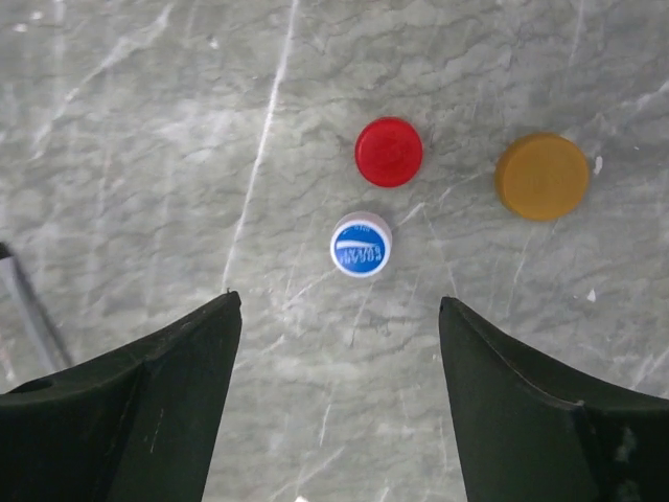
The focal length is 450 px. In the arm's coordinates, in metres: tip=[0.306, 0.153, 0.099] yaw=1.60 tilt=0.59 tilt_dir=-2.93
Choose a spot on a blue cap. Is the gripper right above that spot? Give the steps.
Blue cap: at (361, 246)
Spot straight below the gripper: (362, 245)
Offset right in the image: about 0.000 m
Offset up in the image: about 0.000 m
Image right, in the arm's axes = (cos(yaw), sin(yaw)) = (cos(1.60), sin(1.60)) = (-0.029, 1.000)
Image up, in the arm's axes = (-sin(yaw), cos(yaw)) = (-1.000, -0.029)
Move = offset right * image right + offset up * image up = 0.000 * (-0.029, 1.000) + 0.000 * (-1.000, -0.029) = (0.000, 0.000) m
Target = tip + move = (0.306, 0.153) + (0.000, 0.000) = (0.306, 0.153) m
Length of the move = sqrt(0.000^2 + 0.000^2) = 0.000 m
Lined up (within 0.02 m)? 0.000 < 0.02, so yes
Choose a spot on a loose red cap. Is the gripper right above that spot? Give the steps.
Loose red cap: at (389, 152)
Spot straight below the gripper: (362, 245)
Offset right in the image: about 0.012 m
Offset up in the image: about 0.044 m
Image right, in the arm's axes = (cos(yaw), sin(yaw)) = (cos(1.60), sin(1.60)) = (-0.029, 1.000)
Image up, in the arm's axes = (-sin(yaw), cos(yaw)) = (-1.000, -0.029)
Move = offset right * image right + offset up * image up = 0.012 * (-0.029, 1.000) + 0.044 * (-1.000, -0.029) = (-0.044, 0.011) m
Target = tip + move = (0.306, 0.153) + (-0.044, 0.011) = (0.262, 0.164) m
Length of the move = sqrt((-0.044)^2 + 0.011^2) = 0.045 m
Lined up (within 0.02 m)? 0.045 >= 0.02, so no
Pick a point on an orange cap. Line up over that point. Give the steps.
Orange cap: at (541, 176)
Spot straight below the gripper: (362, 245)
Offset right in the image: about 0.081 m
Offset up in the image: about 0.034 m
Image right, in the arm's axes = (cos(yaw), sin(yaw)) = (cos(1.60), sin(1.60)) = (-0.029, 1.000)
Image up, in the arm's axes = (-sin(yaw), cos(yaw)) = (-1.000, -0.029)
Move = offset right * image right + offset up * image up = 0.081 * (-0.029, 1.000) + 0.034 * (-1.000, -0.029) = (-0.036, 0.080) m
Target = tip + move = (0.306, 0.153) + (-0.036, 0.080) = (0.270, 0.233) m
Length of the move = sqrt((-0.036)^2 + 0.080^2) = 0.088 m
Lined up before moving (within 0.02 m)? 0.088 >= 0.02, so no
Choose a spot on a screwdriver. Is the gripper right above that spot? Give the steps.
Screwdriver: at (24, 298)
Spot straight below the gripper: (362, 245)
Offset right in the image: about -0.195 m
Offset up in the image: about -0.040 m
Image right, in the arm's axes = (cos(yaw), sin(yaw)) = (cos(1.60), sin(1.60)) = (-0.029, 1.000)
Image up, in the arm's axes = (-sin(yaw), cos(yaw)) = (-1.000, -0.029)
Move = offset right * image right + offset up * image up = -0.195 * (-0.029, 1.000) + (-0.040) * (-1.000, -0.029) = (0.046, -0.194) m
Target = tip + move = (0.306, 0.153) + (0.046, -0.194) = (0.352, -0.041) m
Length of the move = sqrt(0.046^2 + (-0.194)^2) = 0.199 m
Lined up (within 0.02 m)? 0.199 >= 0.02, so no
